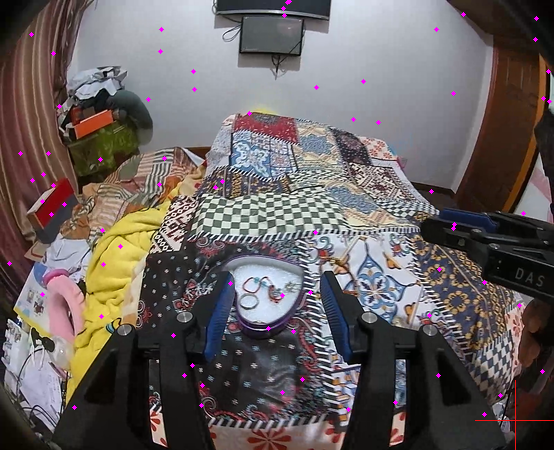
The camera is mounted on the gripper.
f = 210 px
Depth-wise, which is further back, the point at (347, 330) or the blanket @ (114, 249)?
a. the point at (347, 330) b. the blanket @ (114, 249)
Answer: b. the blanket @ (114, 249)
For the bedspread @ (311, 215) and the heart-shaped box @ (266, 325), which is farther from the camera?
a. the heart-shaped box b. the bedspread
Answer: b. the bedspread
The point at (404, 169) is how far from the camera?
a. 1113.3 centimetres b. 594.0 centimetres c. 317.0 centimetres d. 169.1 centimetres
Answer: d. 169.1 centimetres
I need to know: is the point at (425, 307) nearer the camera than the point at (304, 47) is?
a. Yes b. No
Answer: a. Yes
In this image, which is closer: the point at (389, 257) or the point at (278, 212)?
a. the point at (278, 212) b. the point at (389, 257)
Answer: b. the point at (389, 257)
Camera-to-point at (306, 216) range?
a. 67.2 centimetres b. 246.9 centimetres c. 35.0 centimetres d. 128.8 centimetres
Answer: c. 35.0 centimetres
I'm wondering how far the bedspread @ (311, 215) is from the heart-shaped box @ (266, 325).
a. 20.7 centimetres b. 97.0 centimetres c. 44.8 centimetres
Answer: a. 20.7 centimetres
